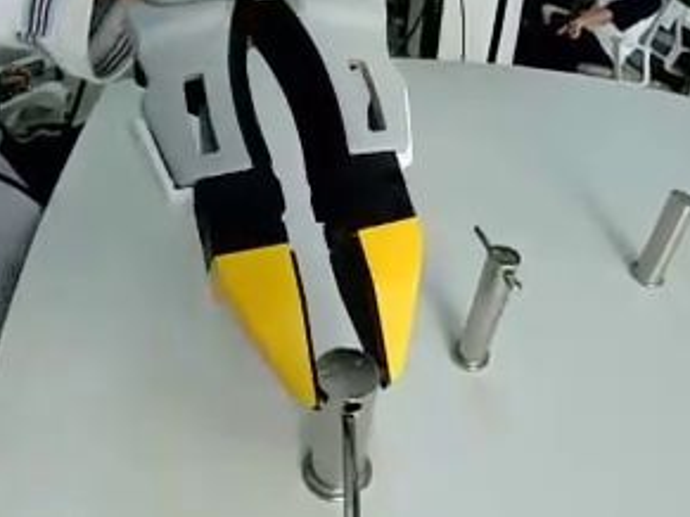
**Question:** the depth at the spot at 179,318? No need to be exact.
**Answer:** approximately 24 cm

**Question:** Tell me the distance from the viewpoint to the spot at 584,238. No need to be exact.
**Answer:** approximately 32 cm

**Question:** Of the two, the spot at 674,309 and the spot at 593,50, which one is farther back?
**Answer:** the spot at 593,50

